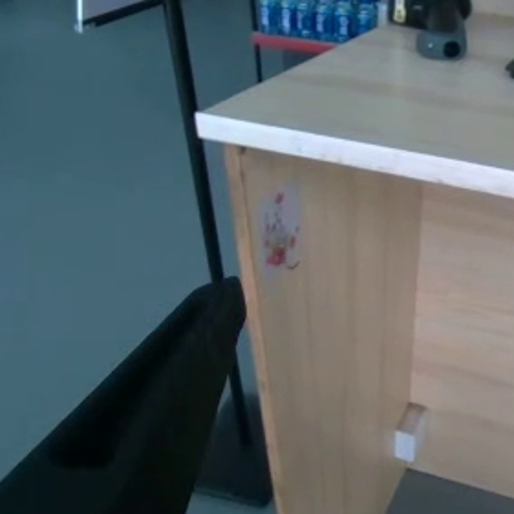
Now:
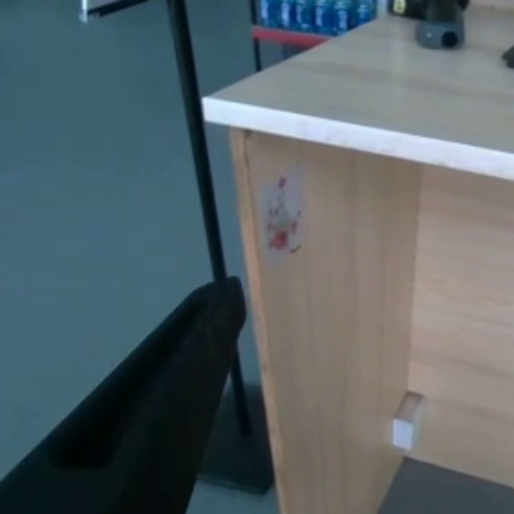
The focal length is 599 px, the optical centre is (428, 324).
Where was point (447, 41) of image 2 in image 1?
[448, 51]
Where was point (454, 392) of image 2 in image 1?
[457, 403]
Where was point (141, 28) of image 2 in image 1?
[140, 35]
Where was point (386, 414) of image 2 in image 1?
[388, 425]
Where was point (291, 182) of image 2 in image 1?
[289, 197]
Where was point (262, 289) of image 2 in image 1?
[259, 306]
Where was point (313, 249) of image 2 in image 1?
[312, 265]
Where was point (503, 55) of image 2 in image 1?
[507, 66]
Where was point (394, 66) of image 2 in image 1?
[394, 78]
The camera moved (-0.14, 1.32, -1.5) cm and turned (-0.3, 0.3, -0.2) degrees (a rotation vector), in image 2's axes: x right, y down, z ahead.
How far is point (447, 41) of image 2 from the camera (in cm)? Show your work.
In image 1: (448, 51)
Lens distortion: small
Corrected for the turn = (448, 51) rotated by (0.3, -0.3, 0.2) degrees = (446, 47)
Disparity in y = 47 − 41 = 6 px, too small to triangulate
Depth by eye ≈ 54.6 cm
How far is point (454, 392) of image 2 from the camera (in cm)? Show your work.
In image 1: (457, 403)
Lens distortion: small
Corrected for the turn = (457, 403) rotated by (0.3, -0.3, 0.2) degrees = (454, 400)
Disparity in y = 400 − 392 = 8 px, too small to triangulate
Depth by eye ≈ 111.1 cm
